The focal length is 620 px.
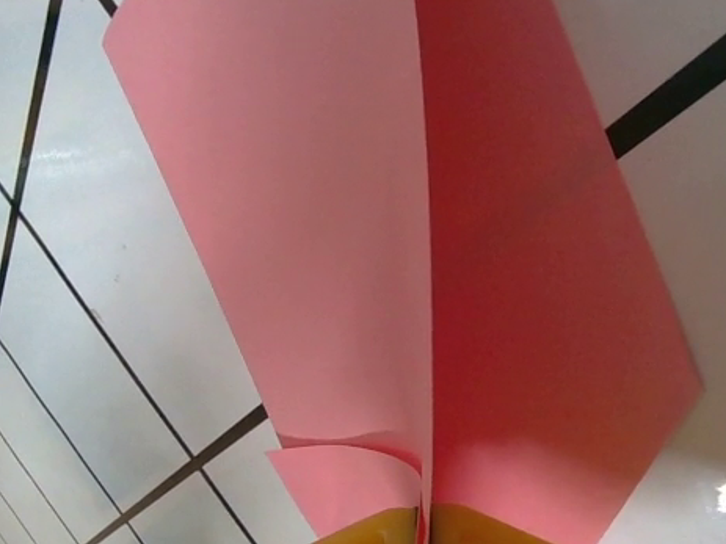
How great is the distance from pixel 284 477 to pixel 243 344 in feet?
0.129

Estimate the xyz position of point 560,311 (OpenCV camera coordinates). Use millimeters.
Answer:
(29, 6, 89)

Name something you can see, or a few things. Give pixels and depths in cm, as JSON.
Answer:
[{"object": "paper plane", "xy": [380, 243], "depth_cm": 10.8}]

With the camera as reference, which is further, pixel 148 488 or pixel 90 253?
pixel 148 488

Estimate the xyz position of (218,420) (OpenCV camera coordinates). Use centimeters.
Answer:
(-4.0, 4.2, 17.5)

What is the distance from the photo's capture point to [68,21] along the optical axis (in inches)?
5.72

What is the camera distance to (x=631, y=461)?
0.090 metres

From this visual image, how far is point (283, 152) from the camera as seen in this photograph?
11.5 centimetres

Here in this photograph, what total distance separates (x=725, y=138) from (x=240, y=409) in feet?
0.430

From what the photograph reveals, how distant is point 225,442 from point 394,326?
0.288 feet

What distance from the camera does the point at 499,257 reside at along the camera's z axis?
0.092m

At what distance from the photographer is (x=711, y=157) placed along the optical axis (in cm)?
6.9

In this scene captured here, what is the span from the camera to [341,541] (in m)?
0.077

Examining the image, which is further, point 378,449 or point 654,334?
point 378,449

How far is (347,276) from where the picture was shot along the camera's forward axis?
11.7cm

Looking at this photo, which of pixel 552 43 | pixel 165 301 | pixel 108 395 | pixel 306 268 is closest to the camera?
pixel 552 43

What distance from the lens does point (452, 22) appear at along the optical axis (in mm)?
84

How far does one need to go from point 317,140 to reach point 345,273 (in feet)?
0.081
